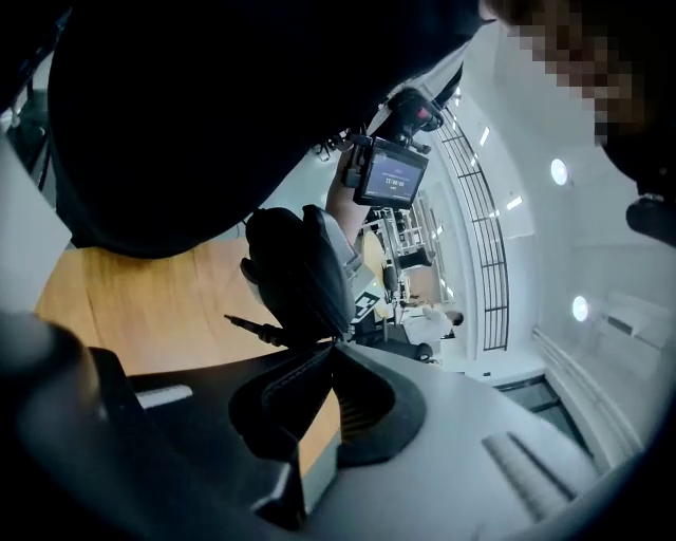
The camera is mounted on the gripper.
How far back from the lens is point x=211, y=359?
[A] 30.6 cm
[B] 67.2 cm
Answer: A
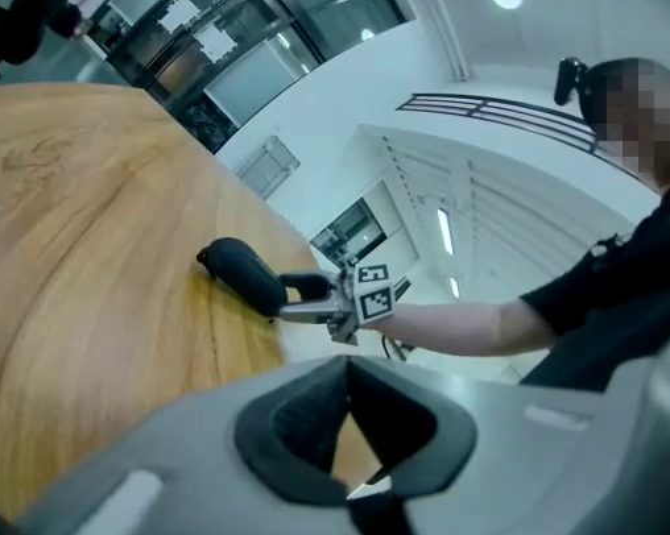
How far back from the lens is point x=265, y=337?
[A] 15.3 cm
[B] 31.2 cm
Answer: B
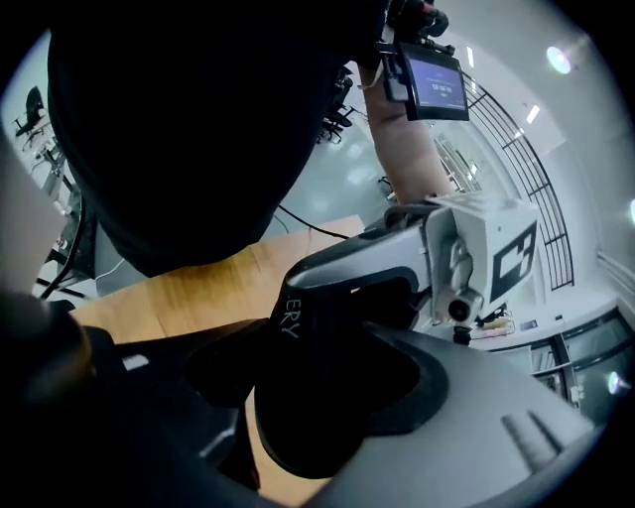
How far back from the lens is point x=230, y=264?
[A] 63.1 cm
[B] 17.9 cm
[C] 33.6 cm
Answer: C
